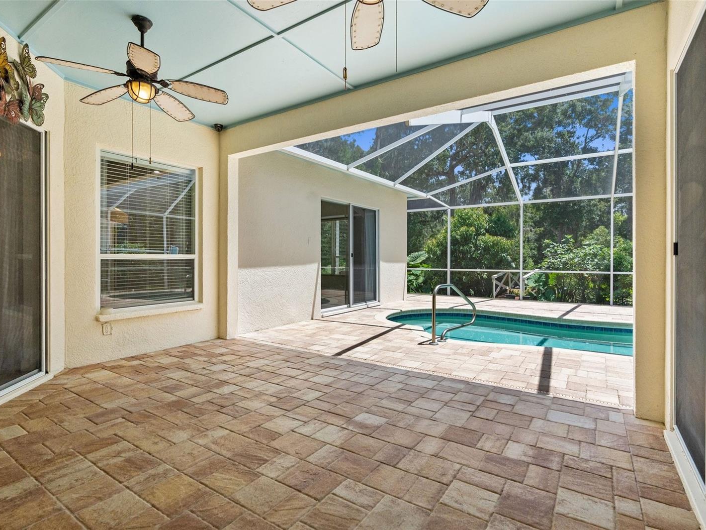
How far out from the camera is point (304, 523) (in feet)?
5.19

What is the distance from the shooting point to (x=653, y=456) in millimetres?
2121

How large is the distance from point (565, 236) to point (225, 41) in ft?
35.9

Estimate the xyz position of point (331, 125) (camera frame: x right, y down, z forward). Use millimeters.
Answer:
(-221, -1459, 3986)

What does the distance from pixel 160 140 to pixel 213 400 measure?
3.08 metres

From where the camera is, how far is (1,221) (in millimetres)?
2907

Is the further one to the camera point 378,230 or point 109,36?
point 378,230

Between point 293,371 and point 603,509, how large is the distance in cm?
263

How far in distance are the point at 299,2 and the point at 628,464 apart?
134 inches

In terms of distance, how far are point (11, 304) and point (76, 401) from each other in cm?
94

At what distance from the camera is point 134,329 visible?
427 centimetres

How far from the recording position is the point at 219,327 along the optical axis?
17.1 feet

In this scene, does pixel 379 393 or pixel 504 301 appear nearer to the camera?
pixel 379 393

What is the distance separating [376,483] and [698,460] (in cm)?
157

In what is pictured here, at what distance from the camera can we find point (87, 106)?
12.4ft

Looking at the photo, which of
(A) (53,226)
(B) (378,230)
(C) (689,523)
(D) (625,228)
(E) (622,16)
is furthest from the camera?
(D) (625,228)

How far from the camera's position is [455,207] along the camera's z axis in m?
10.0

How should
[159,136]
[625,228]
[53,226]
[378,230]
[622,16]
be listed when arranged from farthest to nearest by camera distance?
[625,228], [378,230], [159,136], [53,226], [622,16]

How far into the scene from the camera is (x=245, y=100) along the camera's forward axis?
163 inches

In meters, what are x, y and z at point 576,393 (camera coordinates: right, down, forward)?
(1.81, 1.04, 3.10)

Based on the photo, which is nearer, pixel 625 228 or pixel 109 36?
pixel 109 36

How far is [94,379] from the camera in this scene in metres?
3.43

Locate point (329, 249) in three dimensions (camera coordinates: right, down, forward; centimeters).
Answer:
(-43, -29, 702)
